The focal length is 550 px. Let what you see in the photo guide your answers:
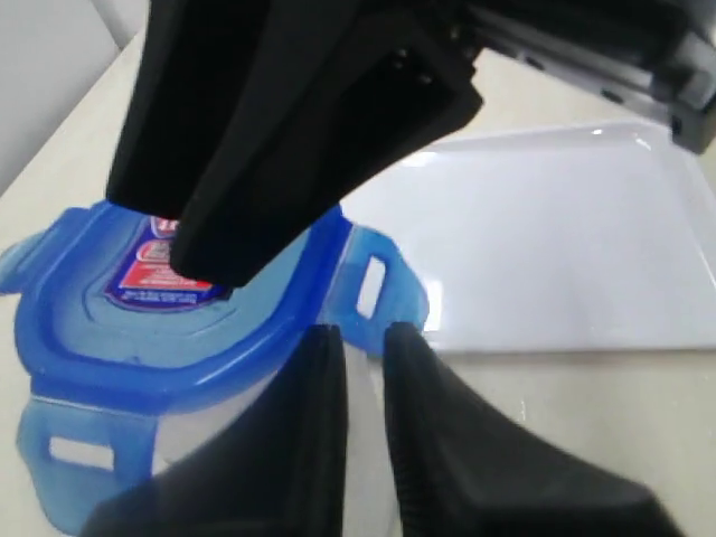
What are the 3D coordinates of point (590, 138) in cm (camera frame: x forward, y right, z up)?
(39.8, 16.8, 7.6)

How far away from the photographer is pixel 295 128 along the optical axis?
0.099m

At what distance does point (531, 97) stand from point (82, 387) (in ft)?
1.357

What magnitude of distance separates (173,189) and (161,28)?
37 millimetres

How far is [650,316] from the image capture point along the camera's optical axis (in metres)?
0.294

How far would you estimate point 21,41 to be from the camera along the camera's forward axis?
563 millimetres

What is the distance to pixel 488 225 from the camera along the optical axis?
362 mm

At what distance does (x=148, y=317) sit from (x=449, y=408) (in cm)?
7.9

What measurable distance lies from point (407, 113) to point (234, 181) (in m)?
0.036

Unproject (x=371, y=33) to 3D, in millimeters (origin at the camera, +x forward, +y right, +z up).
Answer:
(90, 3, 34)

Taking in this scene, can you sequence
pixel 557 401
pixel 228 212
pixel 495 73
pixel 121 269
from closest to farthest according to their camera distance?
1. pixel 228 212
2. pixel 121 269
3. pixel 557 401
4. pixel 495 73

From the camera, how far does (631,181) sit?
0.364 metres

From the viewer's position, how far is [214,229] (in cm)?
11.0

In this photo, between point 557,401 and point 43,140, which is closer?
point 557,401

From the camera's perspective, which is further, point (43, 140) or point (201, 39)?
point (43, 140)

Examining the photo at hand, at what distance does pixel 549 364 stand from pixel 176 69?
0.786 ft

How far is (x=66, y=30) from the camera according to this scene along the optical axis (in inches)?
24.52

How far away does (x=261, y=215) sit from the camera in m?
0.112

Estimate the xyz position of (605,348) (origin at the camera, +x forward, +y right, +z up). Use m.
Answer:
(0.286, 0.129, -0.054)

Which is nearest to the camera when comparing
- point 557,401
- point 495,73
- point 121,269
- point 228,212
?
point 228,212

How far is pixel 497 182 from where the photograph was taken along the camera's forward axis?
388mm

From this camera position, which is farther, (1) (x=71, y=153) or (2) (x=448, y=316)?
(1) (x=71, y=153)

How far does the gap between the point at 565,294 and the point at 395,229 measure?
0.382ft
